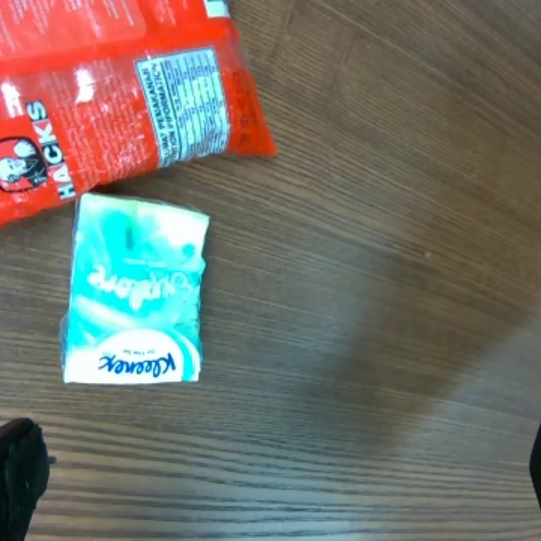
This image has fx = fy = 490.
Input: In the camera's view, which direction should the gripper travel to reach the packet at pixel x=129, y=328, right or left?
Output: left
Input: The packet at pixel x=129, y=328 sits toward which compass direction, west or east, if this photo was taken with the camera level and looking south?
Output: east
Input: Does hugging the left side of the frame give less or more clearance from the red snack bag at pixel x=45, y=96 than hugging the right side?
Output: less
